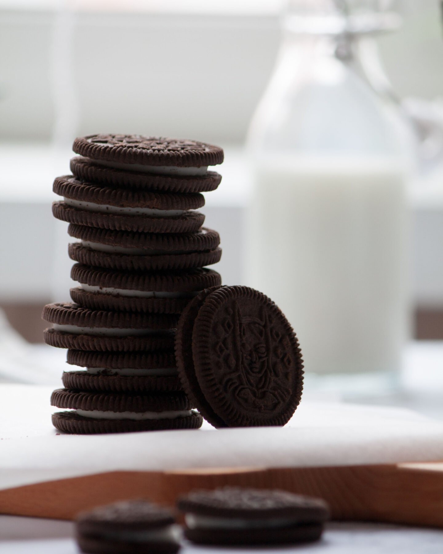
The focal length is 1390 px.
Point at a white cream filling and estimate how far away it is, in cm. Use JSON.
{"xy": [123, 210], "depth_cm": 42.7}
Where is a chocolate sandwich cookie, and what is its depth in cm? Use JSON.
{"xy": [143, 249], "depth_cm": 43.2}
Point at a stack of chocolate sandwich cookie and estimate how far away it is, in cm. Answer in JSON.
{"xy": [131, 279], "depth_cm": 42.5}
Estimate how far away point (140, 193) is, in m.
0.426
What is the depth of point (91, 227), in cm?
43.2
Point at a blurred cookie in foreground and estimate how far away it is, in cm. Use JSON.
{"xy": [251, 517], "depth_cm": 35.1}
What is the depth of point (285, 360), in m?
0.445
